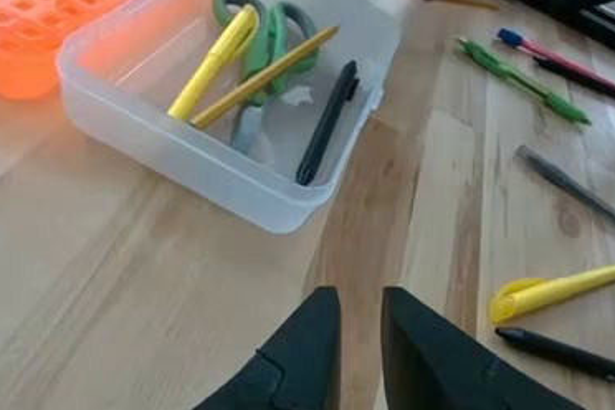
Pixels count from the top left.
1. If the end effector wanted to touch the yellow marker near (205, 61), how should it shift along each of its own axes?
Left 7.2 cm, then up 3.8 cm, then forward 20.9 cm.
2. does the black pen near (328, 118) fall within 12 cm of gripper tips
No.
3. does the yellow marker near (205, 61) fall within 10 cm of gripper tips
No.
